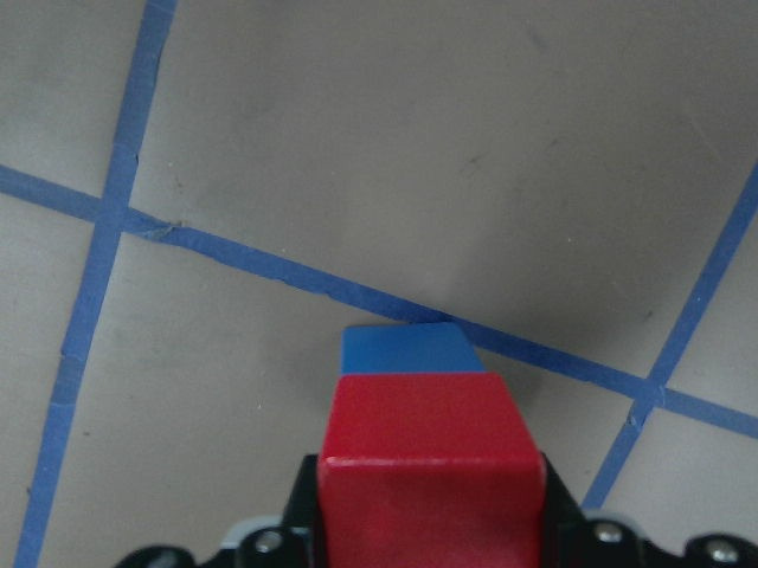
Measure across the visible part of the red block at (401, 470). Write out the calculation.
Real size ≈ 5.0 cm
Endpoints: (319, 470), (544, 470)
Size in the image = 544 - 319 = 225 px
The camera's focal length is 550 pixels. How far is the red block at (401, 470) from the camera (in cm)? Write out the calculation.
Depth = focal length · real size / size in the image = 550 · 5.0 / 225 = 12.2 cm
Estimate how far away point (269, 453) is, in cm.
24.1
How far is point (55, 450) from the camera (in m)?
0.234
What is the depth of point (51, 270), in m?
0.214
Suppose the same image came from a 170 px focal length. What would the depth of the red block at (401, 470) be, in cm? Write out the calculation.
Depth = focal length · real size / size in the image = 170 · 5.0 / 225 = 3.8 cm
